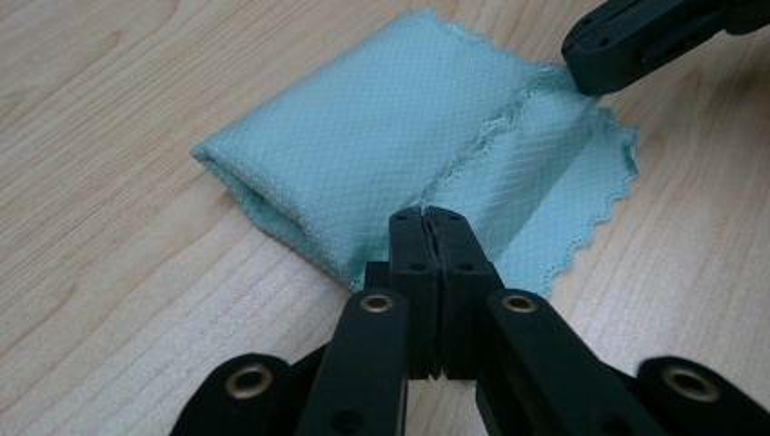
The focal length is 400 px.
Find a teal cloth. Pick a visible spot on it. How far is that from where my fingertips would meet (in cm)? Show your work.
Where the fingertips would meet: at (418, 244), depth ≈ 11.4 cm
Teal cloth: at (431, 122), depth ≈ 14.3 cm
Forward = object depth − fingertip depth = 14.3 − 11.4 = 2.9 cm
Right of the fingertips ≈ 0.7 cm
Down from the fingertips ≈ -4.2 cm
Straight-line distance = √(forward² + right² + down²) = √(2.9² + 0.7² + (-4.2)²) = 5.2 cm
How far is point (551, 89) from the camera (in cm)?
12.9
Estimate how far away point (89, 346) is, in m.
0.121
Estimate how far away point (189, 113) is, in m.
0.164
